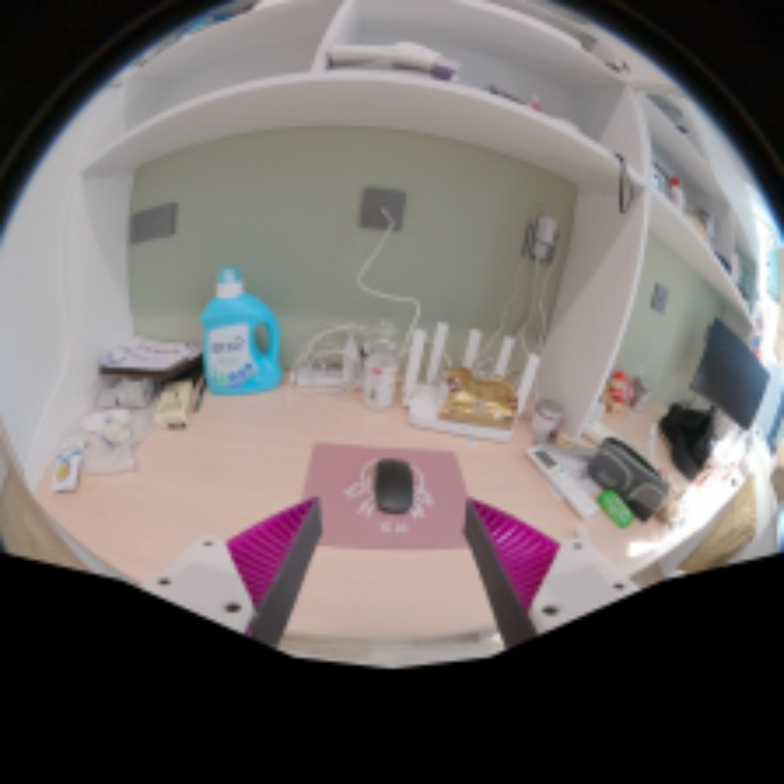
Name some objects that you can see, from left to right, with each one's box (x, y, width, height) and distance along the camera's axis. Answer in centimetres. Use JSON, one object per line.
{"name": "blue detergent bottle", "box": [200, 266, 84, 130], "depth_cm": 59.0}
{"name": "white power strip", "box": [294, 368, 52, 20], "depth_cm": 69.4}
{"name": "pink mouse pad", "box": [304, 444, 162, 106], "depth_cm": 48.1}
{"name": "clear plastic bottle", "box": [364, 318, 35, 92], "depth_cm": 59.9}
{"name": "black computer mouse", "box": [374, 458, 39, 56], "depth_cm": 45.9}
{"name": "white wifi router", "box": [402, 322, 137, 119], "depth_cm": 65.3}
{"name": "white keyboard", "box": [528, 448, 70, 70], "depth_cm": 50.2}
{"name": "white keyboard", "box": [581, 424, 35, 20], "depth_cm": 64.3}
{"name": "green box", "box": [598, 490, 36, 38], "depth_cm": 44.3}

